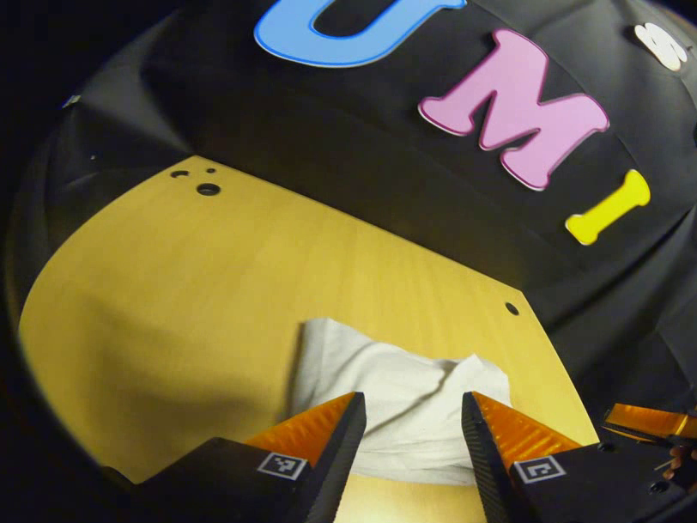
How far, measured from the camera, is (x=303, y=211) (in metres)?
0.61

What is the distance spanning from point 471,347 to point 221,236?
54.6cm

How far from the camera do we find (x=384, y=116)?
0.46 m

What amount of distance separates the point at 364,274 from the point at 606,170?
0.65m

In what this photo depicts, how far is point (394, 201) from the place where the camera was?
60.5 cm

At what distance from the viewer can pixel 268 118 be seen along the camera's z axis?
0.48 meters

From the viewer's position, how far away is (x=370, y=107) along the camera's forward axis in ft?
1.46

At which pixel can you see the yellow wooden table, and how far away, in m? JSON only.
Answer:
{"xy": [213, 285], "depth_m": 0.370}

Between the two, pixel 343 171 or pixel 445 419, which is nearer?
pixel 445 419

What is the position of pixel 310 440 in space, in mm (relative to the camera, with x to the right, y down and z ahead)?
(-21, 80, 89)

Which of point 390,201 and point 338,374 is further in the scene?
point 390,201

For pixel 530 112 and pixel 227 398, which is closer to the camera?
pixel 227 398

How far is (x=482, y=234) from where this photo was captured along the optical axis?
640mm

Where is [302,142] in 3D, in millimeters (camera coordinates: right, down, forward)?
(-108, -274, 515)

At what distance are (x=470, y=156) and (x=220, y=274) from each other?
1.691ft

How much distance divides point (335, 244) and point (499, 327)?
473 mm

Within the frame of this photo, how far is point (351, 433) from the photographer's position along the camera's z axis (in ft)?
0.34

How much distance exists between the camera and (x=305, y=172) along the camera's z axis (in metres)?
0.58

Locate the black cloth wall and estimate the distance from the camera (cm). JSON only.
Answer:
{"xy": [402, 182], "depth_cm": 56.2}

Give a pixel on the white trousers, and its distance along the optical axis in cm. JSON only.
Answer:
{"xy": [393, 405], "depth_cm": 27.1}
